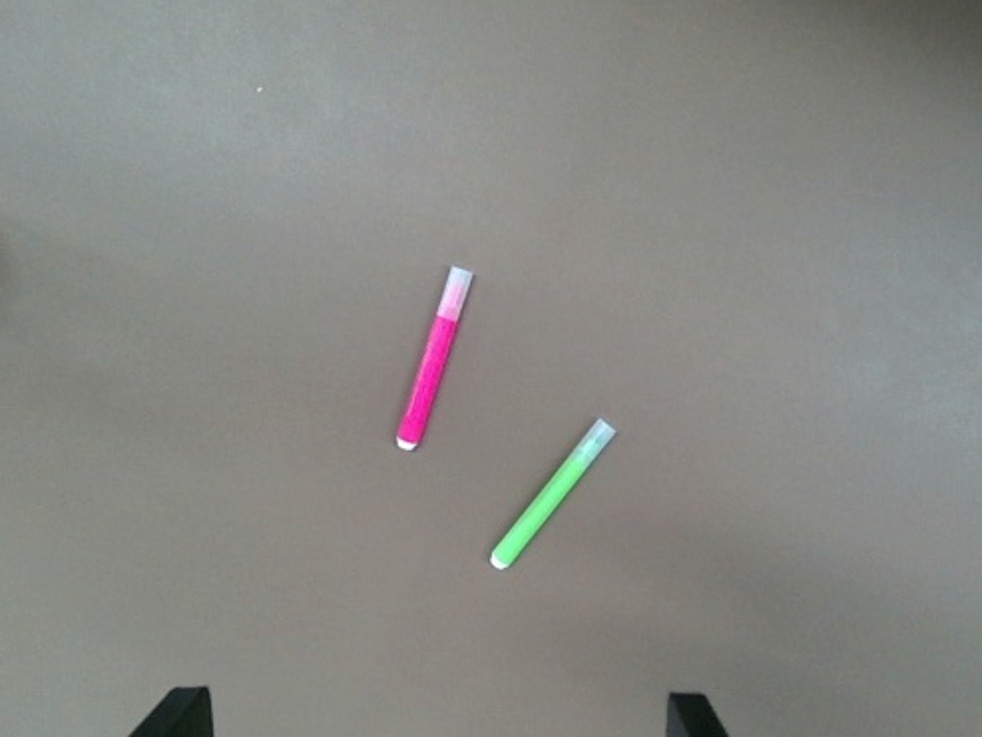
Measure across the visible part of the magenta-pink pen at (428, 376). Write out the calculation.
True span ≈ 13.4 cm
Endpoints: (405, 449), (463, 269)
Apparent span = sqrt((463 - 405)^2 + (449 - 269)^2) = 189 px
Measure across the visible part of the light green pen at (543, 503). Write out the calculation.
True span ≈ 13.2 cm
Endpoints: (494, 566), (607, 425)
Apparent span = sqrt((607 - 494)^2 + (566 - 425)^2) = 181 px
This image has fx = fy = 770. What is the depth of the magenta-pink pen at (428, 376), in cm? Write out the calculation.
Depth = focal length * true span / apparent span = 770 * 13.4 / 189 = 54.6 cm
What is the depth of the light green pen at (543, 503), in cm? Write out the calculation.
Depth = focal length * true span / apparent span = 770 * 13.2 / 181 = 56.2 cm
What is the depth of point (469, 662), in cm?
58.9
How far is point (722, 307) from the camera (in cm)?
53.5
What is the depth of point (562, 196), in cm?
52.6
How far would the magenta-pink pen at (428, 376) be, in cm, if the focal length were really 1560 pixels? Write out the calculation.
Depth = focal length * true span / apparent span = 1560 * 13.4 / 189 = 110.6 cm
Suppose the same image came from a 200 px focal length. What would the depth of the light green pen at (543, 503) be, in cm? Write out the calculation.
Depth = focal length * true span / apparent span = 200 * 13.2 / 181 = 14.6 cm
